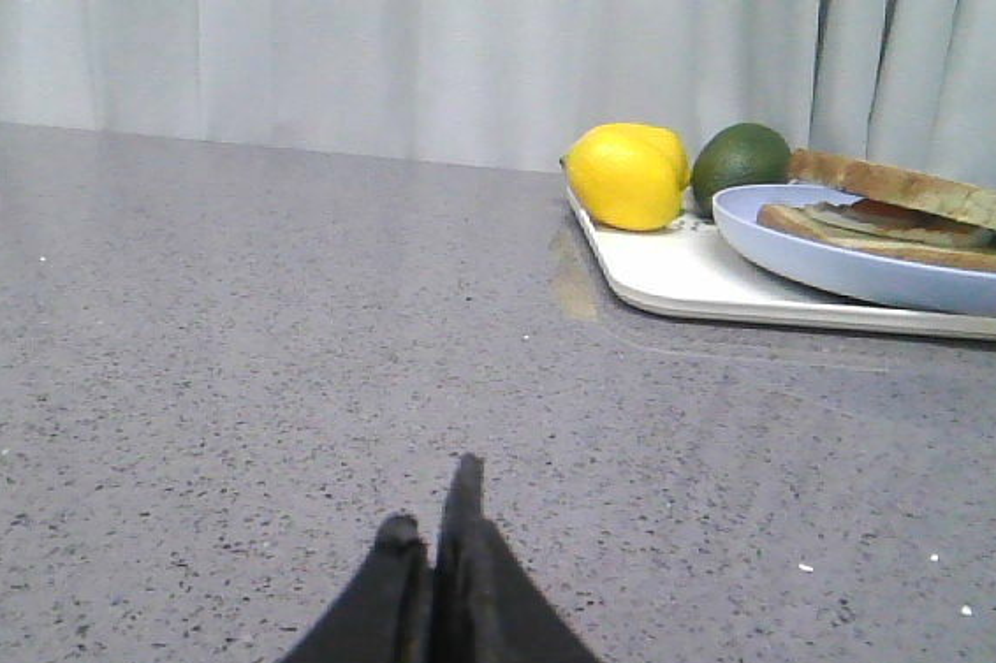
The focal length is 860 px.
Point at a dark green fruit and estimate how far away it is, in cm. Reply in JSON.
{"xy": [741, 162], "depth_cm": 60.9}
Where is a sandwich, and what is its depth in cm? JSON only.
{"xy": [896, 201], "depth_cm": 48.4}
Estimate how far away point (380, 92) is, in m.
0.744
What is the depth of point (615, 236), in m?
0.579
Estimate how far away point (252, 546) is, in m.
0.248
